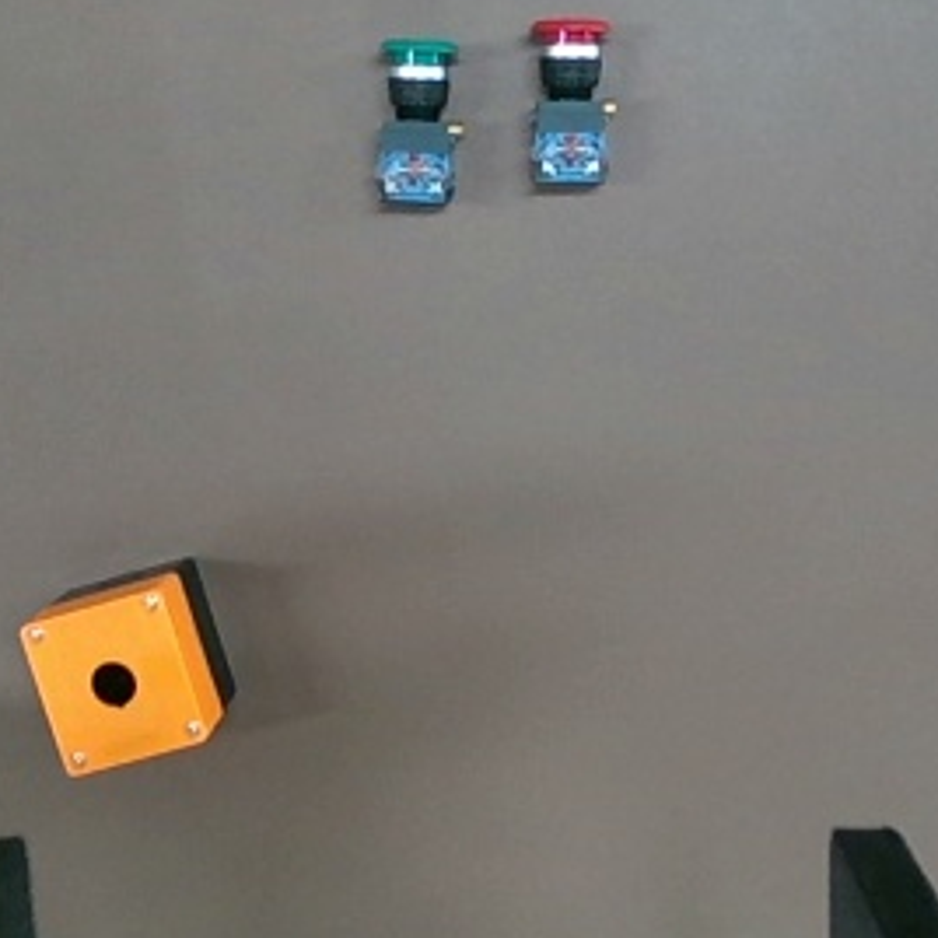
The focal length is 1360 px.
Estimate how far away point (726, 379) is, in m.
0.68
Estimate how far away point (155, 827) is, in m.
0.72
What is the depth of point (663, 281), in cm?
67.9
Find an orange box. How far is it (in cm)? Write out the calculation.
Position in the image: (131, 663)
Edge pixels: (102, 582), (156, 755)
Size in pixels = sqrt((156 - 102)**2 + (755 - 582)**2) = 181 px
True size ~ 8.7 cm
Distance from the camera = focal length * true size / size in pixels = 1360 * 8.7 / 181 = 65.4 cm
